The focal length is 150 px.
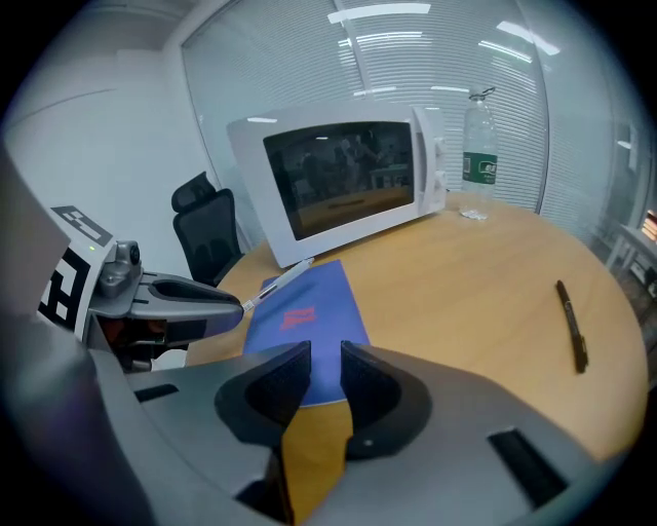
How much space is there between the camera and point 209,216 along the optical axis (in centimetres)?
77.5

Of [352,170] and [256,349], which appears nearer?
[256,349]

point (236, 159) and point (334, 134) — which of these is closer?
point (236, 159)

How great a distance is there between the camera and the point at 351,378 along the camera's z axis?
8.4 centimetres

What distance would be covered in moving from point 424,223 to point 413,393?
379 millimetres

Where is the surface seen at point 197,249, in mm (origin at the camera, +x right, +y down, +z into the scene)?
(-827, -104, 811)

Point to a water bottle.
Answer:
[475, 155]

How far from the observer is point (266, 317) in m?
0.201

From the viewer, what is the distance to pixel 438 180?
0.273 metres

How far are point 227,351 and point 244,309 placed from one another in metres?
0.079

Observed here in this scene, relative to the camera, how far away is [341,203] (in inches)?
9.91

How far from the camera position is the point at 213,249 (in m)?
0.820

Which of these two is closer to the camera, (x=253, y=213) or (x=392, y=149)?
(x=392, y=149)

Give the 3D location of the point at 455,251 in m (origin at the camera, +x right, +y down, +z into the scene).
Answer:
(0.220, -0.025, 0.224)

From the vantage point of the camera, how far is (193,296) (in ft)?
0.442

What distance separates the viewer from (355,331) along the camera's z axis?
157mm

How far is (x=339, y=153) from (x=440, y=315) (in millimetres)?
260

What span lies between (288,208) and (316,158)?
3.36 inches
